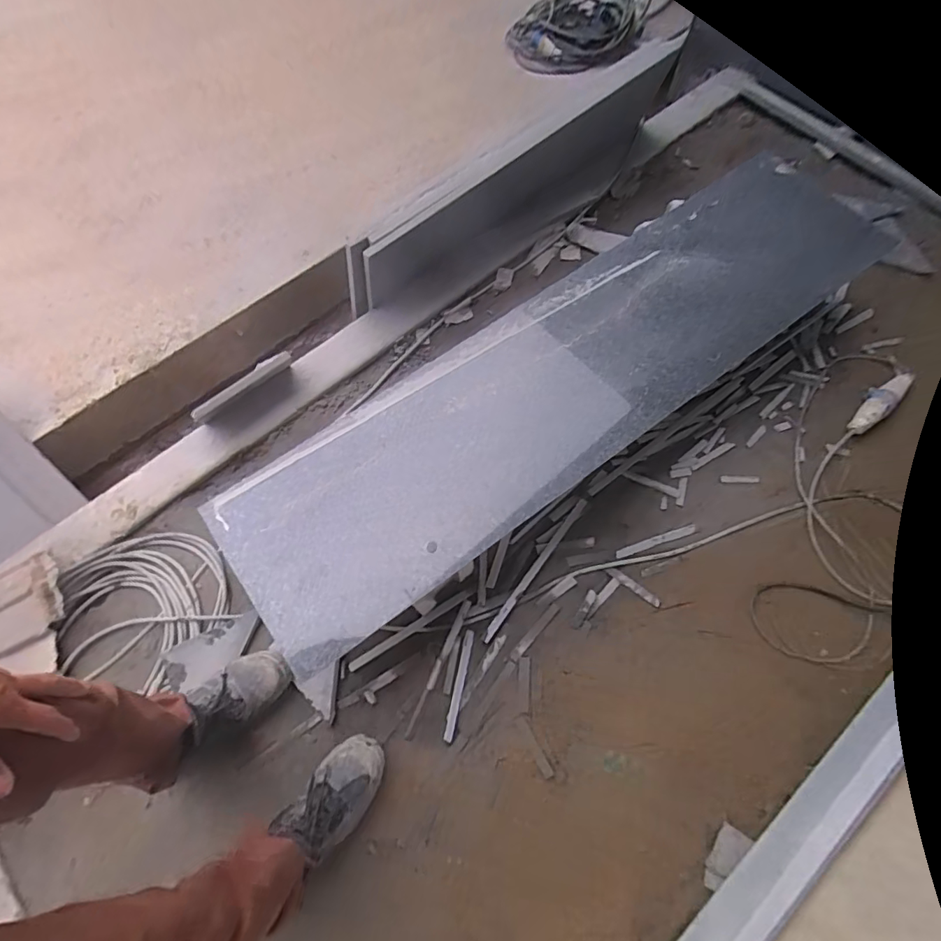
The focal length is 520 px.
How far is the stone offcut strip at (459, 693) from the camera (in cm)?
102.1
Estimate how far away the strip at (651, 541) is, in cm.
111.6
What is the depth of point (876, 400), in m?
1.207
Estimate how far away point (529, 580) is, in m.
1.098
